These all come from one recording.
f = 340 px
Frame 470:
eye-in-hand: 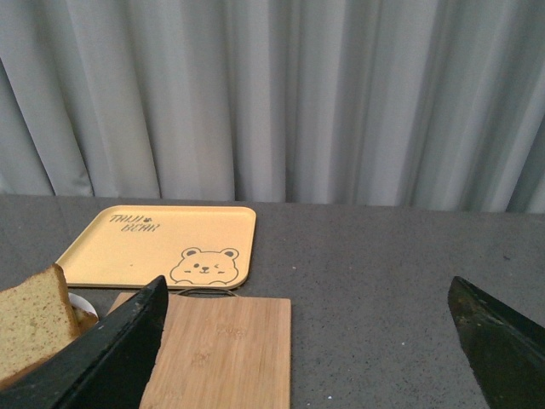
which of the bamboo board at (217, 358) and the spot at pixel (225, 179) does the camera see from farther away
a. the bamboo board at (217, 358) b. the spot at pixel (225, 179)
b
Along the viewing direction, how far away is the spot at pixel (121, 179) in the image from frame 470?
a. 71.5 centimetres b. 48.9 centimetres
a
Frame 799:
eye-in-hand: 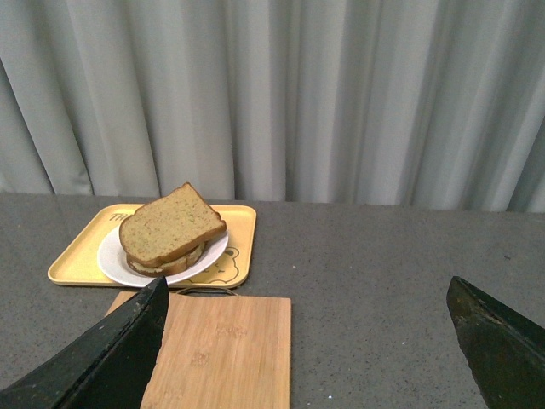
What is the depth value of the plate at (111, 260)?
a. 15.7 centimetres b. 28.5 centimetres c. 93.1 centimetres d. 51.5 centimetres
d
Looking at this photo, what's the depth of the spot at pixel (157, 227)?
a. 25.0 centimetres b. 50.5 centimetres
b
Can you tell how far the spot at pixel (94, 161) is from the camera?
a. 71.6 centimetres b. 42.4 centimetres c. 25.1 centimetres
a
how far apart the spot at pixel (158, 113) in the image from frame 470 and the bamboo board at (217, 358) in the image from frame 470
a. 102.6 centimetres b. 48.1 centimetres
b
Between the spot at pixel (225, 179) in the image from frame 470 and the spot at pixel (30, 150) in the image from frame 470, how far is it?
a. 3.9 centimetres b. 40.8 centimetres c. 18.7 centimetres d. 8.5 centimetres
b
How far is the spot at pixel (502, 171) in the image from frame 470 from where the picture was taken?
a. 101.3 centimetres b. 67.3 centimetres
b
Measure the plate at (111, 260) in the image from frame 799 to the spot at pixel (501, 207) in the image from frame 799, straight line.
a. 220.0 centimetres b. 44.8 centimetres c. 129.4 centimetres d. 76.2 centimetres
d
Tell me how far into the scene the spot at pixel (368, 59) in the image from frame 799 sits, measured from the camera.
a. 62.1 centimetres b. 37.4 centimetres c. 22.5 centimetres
a
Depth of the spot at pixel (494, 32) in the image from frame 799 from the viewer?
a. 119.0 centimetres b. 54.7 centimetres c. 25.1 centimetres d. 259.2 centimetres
b
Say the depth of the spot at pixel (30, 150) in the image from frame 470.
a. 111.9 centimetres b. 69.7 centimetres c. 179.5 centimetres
b
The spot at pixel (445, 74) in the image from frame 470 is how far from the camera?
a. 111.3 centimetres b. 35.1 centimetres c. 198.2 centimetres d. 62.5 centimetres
d
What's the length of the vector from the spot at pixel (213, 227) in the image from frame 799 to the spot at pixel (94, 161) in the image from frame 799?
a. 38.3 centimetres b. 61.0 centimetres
a
